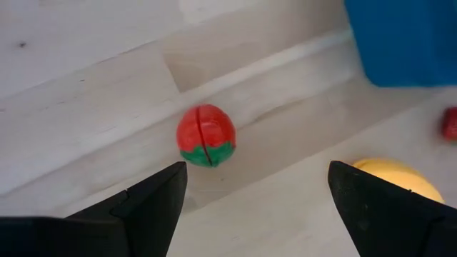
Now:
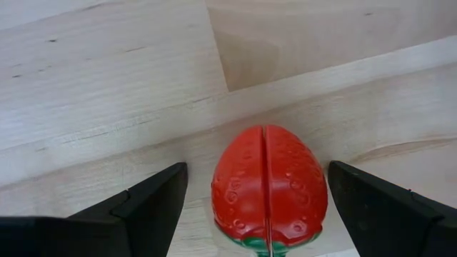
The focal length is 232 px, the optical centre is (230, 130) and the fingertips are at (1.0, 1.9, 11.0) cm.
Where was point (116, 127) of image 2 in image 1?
[119, 122]
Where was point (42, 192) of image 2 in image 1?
[79, 169]
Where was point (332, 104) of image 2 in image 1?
[235, 91]
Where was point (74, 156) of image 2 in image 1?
[97, 144]
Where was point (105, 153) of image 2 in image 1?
[115, 139]
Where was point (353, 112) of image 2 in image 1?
[247, 93]
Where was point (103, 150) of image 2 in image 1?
[114, 137]
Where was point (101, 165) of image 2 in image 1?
[113, 146]
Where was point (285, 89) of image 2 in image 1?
[209, 87]
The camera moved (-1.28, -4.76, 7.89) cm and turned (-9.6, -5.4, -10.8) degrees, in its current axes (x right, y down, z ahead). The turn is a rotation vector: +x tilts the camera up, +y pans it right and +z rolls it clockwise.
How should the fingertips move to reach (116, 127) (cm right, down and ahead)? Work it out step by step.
Match in image 1: (119, 122)
Lens distortion: small
Corrected for the turn = (119, 122) rotated by (9.6, 5.4, 10.8) degrees = (149, 65)
Parallax in y = 65 - 127 = -62 px
Pixels from centre = 65 - 130 = -65 px
Depth = (focal length * move down - pixels from centre * move ahead) / parallax = (232 * (-4.76) - (-65) * 7.89) / (-62) = (-1104.32 - (-512.85)) / (-62) = -591.47 / (-62) = 9.5 cm
Right of the camera = (x - centre x) * depth / focal length = (116 - 230) * 9.5 / 232 = -4.7 cm
Down from the camera = (y - centre y) * depth / focal length = (127 - 130) * 9.5 / 232 = -0.1 cm
From the fingertips = (right, down, depth) - fingertips = (-4.7, -0.1, 9.5) - (1.0, 1.9, 11.0) = (-5.7, -2.0, -1.5) cm
Between the fingers? no
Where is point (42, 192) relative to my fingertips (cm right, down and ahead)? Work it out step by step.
Match in image 1: (79, 169)
Lens distortion: small
Corrected for the turn = (79, 169) rotated by (9.6, 5.4, 10.8) degrees = (108, 104)
Parallax in y = 104 - 192 = -88 px
Pixels from centre = 104 - 130 = -26 px
Depth = (focal length * move down - pixels from centre * move ahead) / parallax = (232 * (-4.76) - (-26) * 7.89) / (-88) = (-1104.32 - (-205.14)) / (-88) = -899.18 / (-88) = 10.2 cm
Right of the camera = (x - centre x) * depth / focal length = (42 - 230) * 10.2 / 232 = -8.3 cm
Down from the camera = (y - centre y) * depth / focal length = (192 - 130) * 10.2 / 232 = 2.7 cm
From the fingertips = (right, down, depth) - fingertips = (-8.3, 2.7, 10.2) - (1.0, 1.9, 11.0) = (-9.3, 0.8, -0.8) cm
Between the fingers? no
